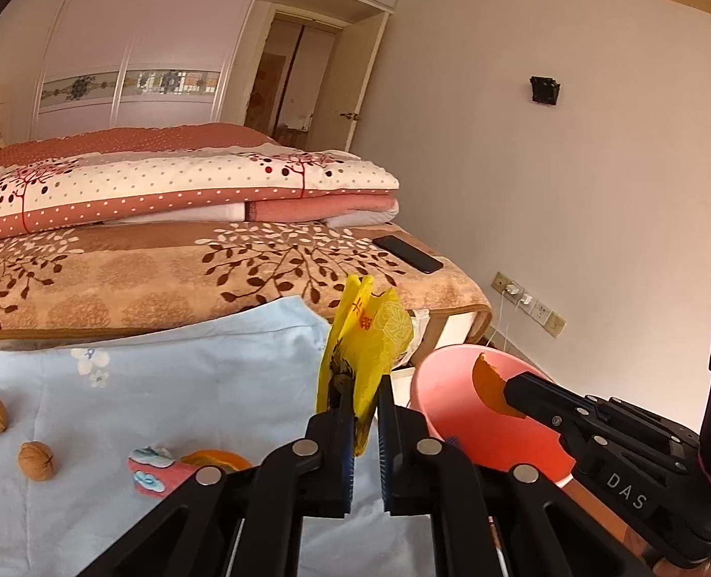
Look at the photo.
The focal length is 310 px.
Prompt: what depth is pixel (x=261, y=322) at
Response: 35.9 centimetres, roughly.

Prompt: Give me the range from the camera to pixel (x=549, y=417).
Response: 12.5 centimetres, roughly.

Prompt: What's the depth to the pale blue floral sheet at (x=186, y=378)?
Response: It's 27.1 centimetres away.

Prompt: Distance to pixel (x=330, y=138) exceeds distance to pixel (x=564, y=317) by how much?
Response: Looks like 160.4 centimetres.

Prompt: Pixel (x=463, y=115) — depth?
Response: I'd estimate 151.1 centimetres.

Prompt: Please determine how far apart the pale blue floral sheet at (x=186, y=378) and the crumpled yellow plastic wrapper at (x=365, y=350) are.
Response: It's about 23.1 centimetres.

